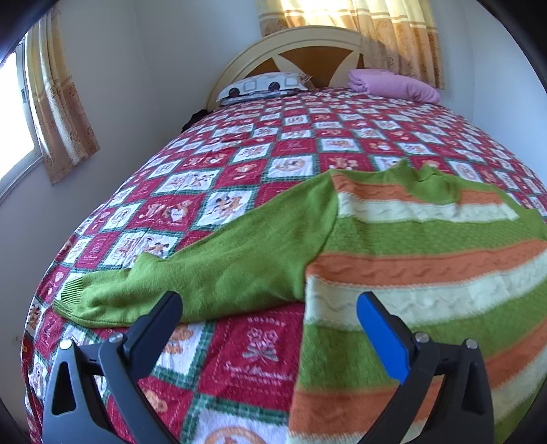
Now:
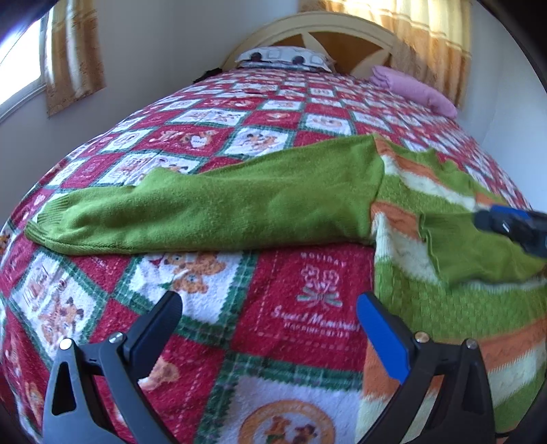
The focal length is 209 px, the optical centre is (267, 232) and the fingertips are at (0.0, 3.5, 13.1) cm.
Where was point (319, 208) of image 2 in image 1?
[256, 280]
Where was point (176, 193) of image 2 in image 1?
[152, 283]
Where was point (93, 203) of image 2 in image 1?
[101, 287]
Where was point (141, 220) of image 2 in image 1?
[135, 302]
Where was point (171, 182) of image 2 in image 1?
[149, 270]
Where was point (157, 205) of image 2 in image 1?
[141, 292]
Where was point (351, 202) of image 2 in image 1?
[290, 265]
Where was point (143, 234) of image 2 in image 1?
[138, 312]
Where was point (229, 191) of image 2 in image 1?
[187, 277]
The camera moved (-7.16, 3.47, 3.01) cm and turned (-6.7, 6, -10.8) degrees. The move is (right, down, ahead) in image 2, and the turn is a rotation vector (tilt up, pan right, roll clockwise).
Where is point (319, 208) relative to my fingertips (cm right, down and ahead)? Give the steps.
Same point in image 1: (256, 280)
Lens distortion: small
With the camera's turn undone = (256, 280) rotated by (6.7, -6, 10.8) degrees = (228, 250)
Disparity in x = 228 − 319 = -91 px
Pixels from centre = 228 − 267 = -39 px
Depth = (focal length × move right − pixels from centre × move ahead) ÷ disparity = (209 × (-7.16) − (-39) × 3.01) ÷ (-91) = (-1496.44 − (-117.39)) ÷ (-91) = -1379.05 ÷ (-91) = 15.2 cm
Right of the camera = (x − centre x) × depth ÷ focal length = (319 − 267) × 15.2 ÷ 209 = 3.8 cm
Down from the camera = (y − centre y) × depth ÷ focal length = (208 − 232) × 15.2 ÷ 209 = -1.7 cm
From the fingertips = (right, down, depth) − fingertips = (3.8, -1.7, 15.2) − (0.0, 3.5, 13.1) = (3.8, -5.2, 2.1) cm
Between the fingers? no
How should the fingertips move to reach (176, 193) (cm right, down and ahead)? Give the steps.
Same point in image 1: (152, 283)
Lens distortion: too large to triangulate
Depth ≈ 14.5 cm
Right of the camera ≈ -6.8 cm
Down from the camera ≈ -3.0 cm
From the fingertips = (right, down, depth) − fingertips = (-6.8, -3.0, 14.5) − (0.0, 3.5, 13.1) = (-6.8, -6.5, 1.4) cm
Between the fingers? no
